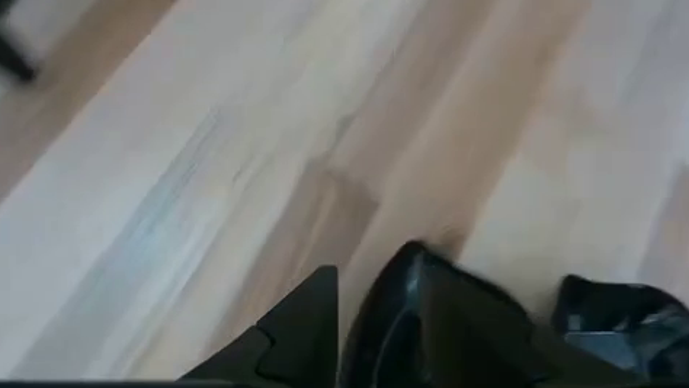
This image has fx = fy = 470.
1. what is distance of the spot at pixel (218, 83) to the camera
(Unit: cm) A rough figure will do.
Around 21 centimetres.
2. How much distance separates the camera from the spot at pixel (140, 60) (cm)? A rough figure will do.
It's roughly 21 centimetres from the lens.
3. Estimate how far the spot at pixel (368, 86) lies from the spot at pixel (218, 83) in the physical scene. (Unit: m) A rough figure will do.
That's roughly 0.07 metres.
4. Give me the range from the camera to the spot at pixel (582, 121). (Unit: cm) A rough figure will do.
25 centimetres, roughly.
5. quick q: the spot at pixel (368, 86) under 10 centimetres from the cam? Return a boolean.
false
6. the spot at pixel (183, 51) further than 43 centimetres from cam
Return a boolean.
false
